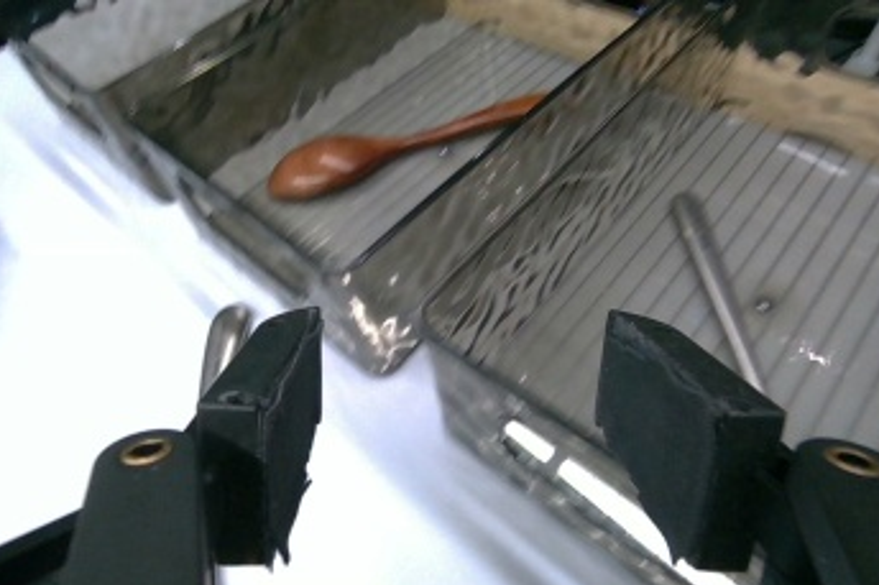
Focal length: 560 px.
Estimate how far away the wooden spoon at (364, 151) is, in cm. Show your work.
Real size ≈ 15.9 cm
Edge pixels: (269, 183), (534, 95)
Apparent size = √((534 − 269)² + (183 − 95)²) = 279 px
Depth = focal length × real size / apparent size = 560 × 15.9 / 279 = 31.9 cm
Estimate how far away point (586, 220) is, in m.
0.239
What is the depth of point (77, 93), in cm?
27.6
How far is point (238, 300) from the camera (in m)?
0.276
